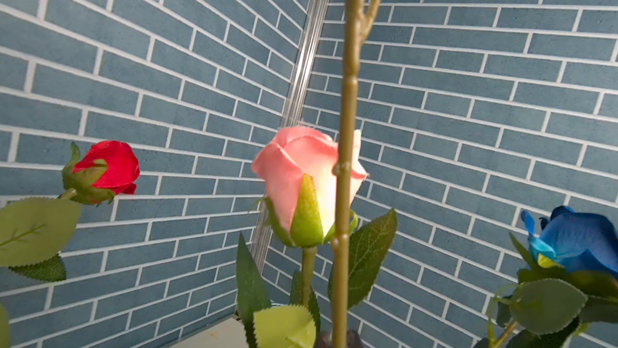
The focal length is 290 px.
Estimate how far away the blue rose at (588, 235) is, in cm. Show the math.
True size: about 4.2 cm
Endpoints: (574, 271), (597, 214)
Size in pixels = sqrt((597 - 574)^2 + (271 - 214)^2) = 61 px
Depth = focal length * true size / size in pixels = 290 * 4.2 / 61 = 20.0 cm
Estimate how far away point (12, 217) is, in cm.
20.9
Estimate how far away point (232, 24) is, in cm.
56.7
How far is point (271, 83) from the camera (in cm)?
69.8
